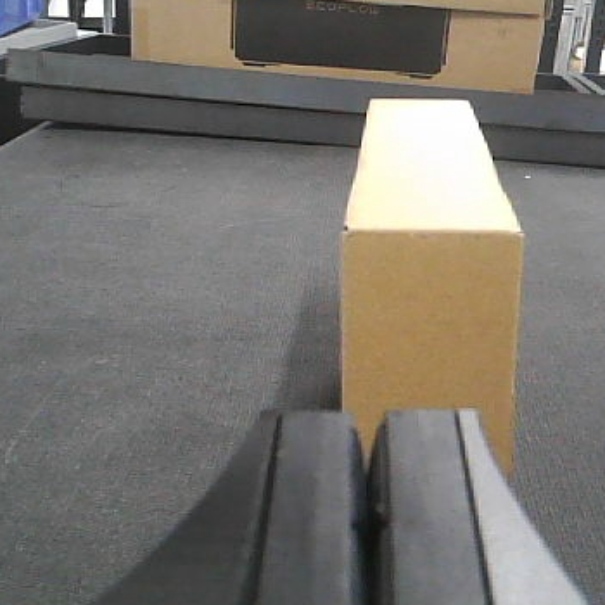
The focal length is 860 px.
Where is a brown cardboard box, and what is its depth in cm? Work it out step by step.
Pixel: (431, 242)
Endpoints: (342, 278), (518, 287)
Size in the image = √((518 − 342)² + (287 − 278)²) = 176 px
True size ≈ 5.5 cm
Distance = focal length × true size / size in the image = 860 × 5.5 / 176 = 26.9 cm
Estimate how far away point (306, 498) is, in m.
0.09
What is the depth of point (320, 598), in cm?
8.0
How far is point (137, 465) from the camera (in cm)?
39.0
